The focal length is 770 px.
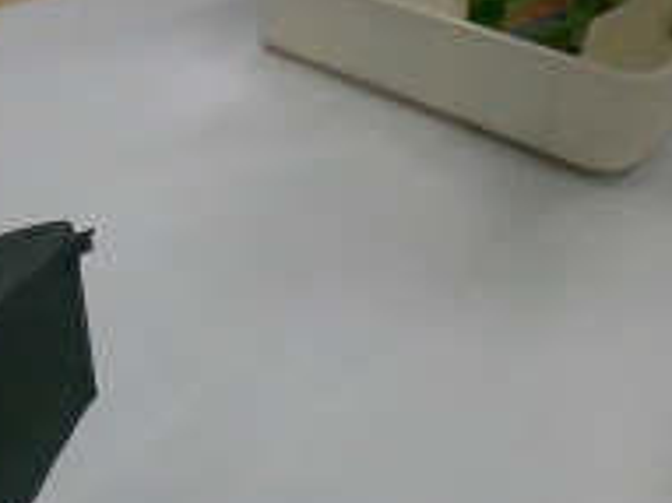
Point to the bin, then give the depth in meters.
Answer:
[490, 72], 0.331 meters

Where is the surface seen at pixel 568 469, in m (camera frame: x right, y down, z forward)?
(0.065, 0.061, 0.210)

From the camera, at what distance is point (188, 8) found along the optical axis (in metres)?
0.46

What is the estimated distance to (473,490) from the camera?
0.665ft

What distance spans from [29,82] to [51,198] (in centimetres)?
10.4

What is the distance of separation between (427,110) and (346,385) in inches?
7.25

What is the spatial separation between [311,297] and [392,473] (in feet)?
0.25

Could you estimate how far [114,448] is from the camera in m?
0.21

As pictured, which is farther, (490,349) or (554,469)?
(490,349)

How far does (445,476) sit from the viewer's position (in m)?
0.21

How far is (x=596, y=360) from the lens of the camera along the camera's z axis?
24.5cm

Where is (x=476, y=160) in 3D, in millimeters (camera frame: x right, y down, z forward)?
(63, -40, 342)

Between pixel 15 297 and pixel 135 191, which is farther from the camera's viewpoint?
pixel 135 191

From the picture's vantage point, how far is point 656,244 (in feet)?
0.98

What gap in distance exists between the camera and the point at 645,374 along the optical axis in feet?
0.79

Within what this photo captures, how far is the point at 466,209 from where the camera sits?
1.017 ft

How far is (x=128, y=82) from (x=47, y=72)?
4.2 cm

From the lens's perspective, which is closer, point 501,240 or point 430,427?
point 430,427
